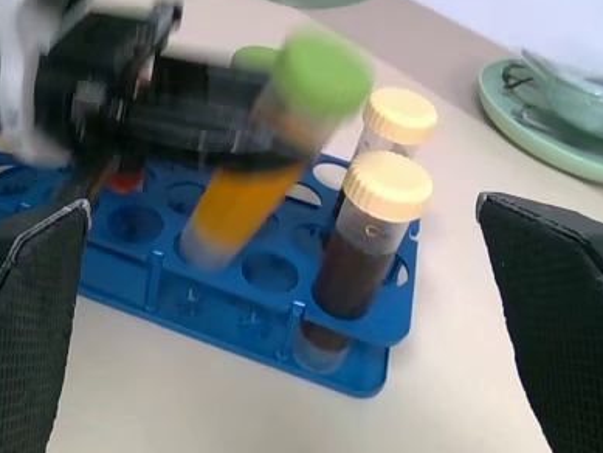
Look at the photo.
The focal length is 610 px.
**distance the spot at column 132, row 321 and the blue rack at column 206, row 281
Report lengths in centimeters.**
Approximately 5.4 centimeters.

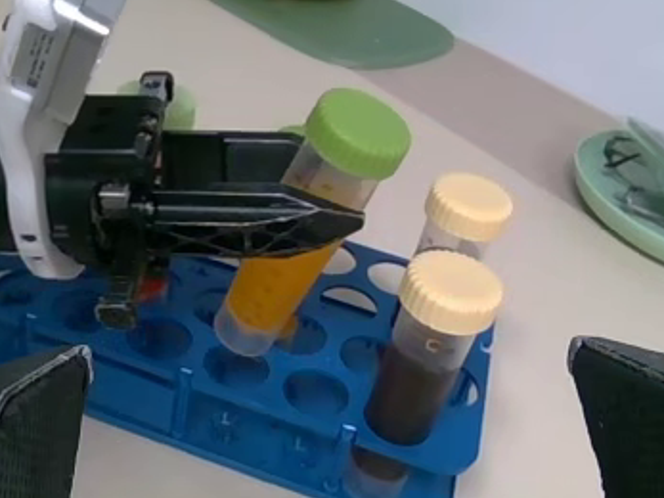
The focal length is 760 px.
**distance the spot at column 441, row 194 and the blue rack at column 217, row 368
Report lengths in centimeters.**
Approximately 11.4 centimeters.

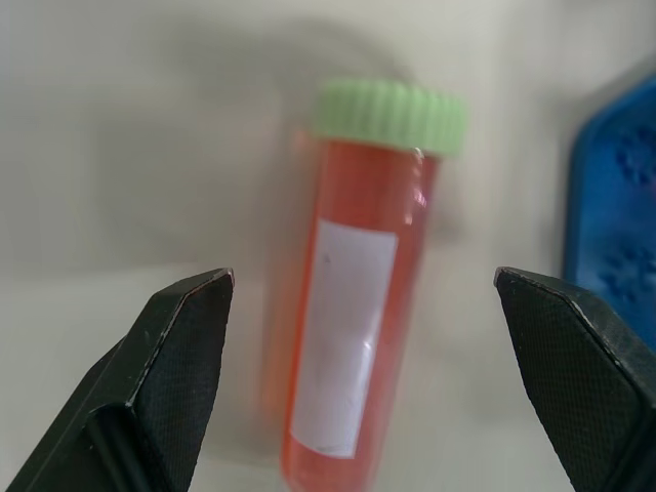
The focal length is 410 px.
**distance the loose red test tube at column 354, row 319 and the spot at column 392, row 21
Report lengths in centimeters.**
Approximately 7.7 centimeters.

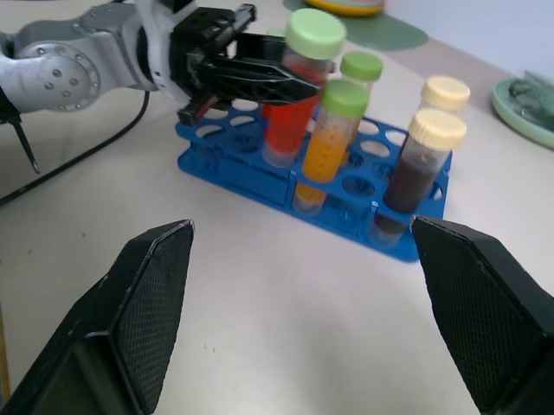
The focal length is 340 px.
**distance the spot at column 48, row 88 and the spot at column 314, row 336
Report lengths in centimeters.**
Approximately 25.6 centimeters.

